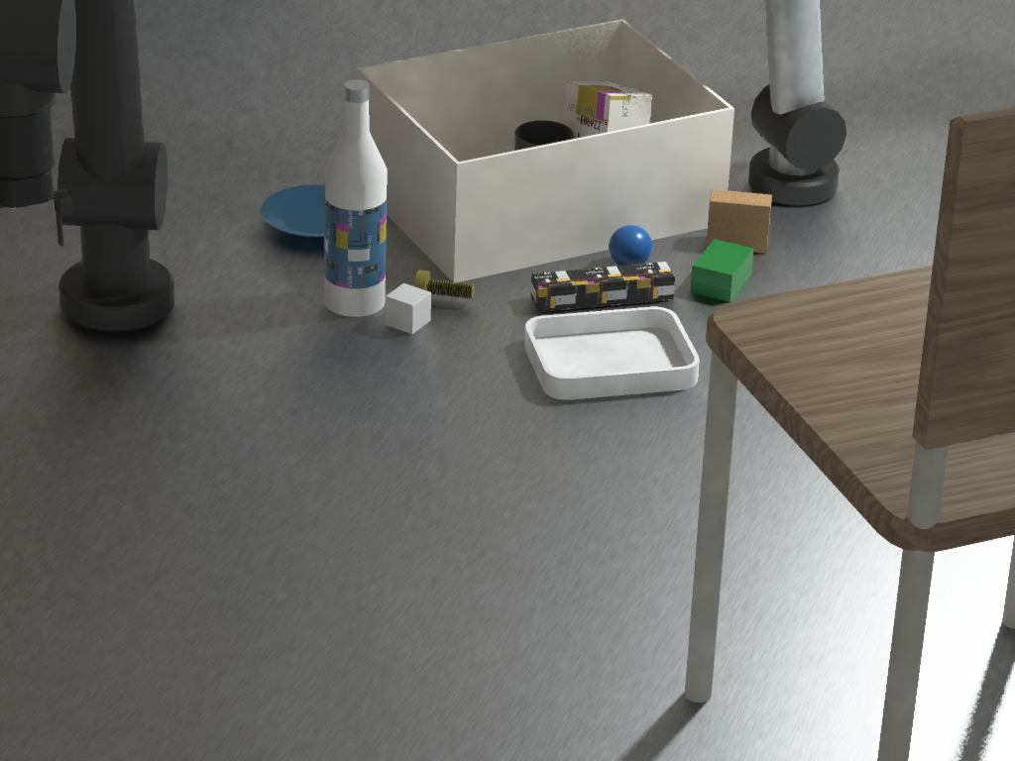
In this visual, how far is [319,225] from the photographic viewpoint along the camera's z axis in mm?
4061

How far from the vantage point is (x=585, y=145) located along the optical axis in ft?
12.93

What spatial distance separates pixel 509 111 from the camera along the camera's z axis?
4231mm

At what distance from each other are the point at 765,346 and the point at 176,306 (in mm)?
1153

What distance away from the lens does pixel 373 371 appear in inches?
147.96

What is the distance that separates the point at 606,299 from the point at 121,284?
0.60m

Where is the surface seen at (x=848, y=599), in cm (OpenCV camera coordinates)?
(37.1, 23.9, 337.9)

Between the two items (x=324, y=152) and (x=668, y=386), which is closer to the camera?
(x=668, y=386)

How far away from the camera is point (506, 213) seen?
12.908 ft

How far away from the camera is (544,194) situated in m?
3.95

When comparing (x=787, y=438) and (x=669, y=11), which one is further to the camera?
(x=669, y=11)

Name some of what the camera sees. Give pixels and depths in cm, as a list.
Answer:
- block [722,271]: 392.0 cm
- tray [611,353]: 380.8 cm

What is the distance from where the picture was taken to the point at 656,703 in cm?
320.9

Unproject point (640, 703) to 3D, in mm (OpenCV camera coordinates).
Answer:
(138, 333, 3208)

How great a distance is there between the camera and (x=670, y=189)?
4.04 metres

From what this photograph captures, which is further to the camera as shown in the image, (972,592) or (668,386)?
(668,386)

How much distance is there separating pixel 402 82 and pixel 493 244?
310 millimetres

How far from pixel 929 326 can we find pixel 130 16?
1.35 metres
